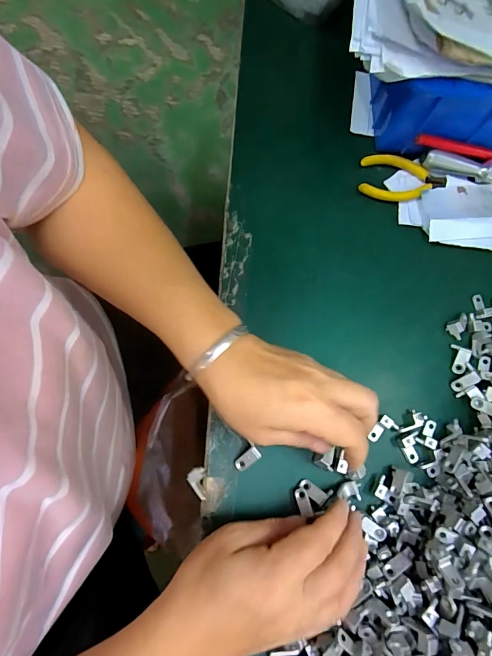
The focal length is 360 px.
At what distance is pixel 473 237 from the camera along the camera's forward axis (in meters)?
0.335

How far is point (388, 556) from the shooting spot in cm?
26.5

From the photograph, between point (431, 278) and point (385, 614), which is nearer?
point (385, 614)

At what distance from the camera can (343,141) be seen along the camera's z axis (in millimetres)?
361

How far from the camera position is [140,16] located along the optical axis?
4.311 ft

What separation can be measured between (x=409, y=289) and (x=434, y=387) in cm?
9.1

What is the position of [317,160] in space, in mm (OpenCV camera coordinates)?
(71, -166, 355)

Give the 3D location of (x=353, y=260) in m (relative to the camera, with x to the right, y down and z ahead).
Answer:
(0.100, -0.063, 0.333)

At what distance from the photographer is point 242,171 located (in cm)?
34.0

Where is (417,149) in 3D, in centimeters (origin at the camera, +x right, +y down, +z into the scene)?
(16.5, -17.1, 34.4)

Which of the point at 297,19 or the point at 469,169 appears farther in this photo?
the point at 297,19

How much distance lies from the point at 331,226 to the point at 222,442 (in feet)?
0.715

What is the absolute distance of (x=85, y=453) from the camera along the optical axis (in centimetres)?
25.0

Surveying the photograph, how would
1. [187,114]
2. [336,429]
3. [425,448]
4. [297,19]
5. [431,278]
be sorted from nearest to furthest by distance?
[336,429] < [425,448] < [431,278] < [297,19] < [187,114]

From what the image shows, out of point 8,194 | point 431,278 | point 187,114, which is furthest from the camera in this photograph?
point 187,114

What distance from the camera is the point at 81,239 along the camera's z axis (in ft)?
0.785

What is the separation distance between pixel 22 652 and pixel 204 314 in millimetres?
255

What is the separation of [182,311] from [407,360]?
20.6cm

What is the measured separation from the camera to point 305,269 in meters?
0.327

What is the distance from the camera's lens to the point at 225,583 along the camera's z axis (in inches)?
8.28

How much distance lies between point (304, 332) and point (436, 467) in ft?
0.511

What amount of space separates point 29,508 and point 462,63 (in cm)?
41.2

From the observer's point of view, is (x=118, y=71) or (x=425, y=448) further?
(x=118, y=71)
